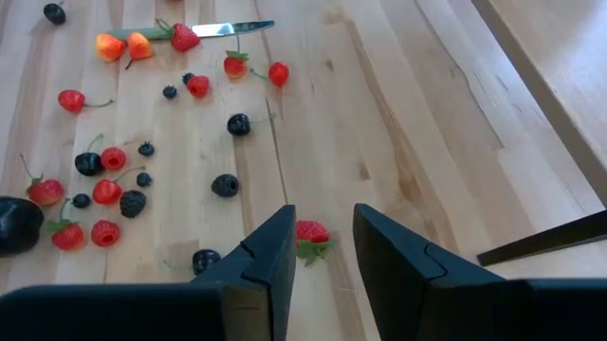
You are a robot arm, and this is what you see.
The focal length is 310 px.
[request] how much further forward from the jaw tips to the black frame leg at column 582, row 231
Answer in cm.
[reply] 4.5 cm.
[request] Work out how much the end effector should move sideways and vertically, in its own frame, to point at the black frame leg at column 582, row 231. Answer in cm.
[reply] Right by 13.9 cm / down by 3.3 cm.
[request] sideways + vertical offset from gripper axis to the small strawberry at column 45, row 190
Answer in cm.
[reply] Left by 26.7 cm / down by 7.1 cm.
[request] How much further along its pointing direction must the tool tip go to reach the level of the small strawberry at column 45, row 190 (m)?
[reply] 0.181 m.
